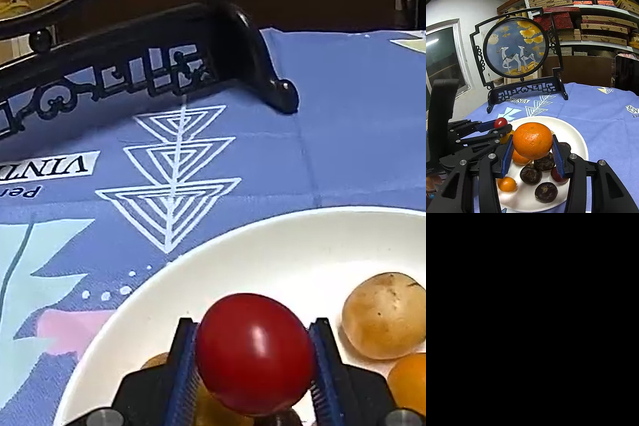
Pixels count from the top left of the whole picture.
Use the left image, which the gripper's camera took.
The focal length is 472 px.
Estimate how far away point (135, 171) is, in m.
0.354
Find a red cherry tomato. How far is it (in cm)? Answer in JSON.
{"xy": [254, 353], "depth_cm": 10.1}
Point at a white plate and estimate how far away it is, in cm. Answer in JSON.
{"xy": [258, 250], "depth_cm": 23.9}
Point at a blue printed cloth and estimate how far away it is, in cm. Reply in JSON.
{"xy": [411, 141], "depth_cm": 36.4}
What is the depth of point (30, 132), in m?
0.364
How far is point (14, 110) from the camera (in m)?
0.344
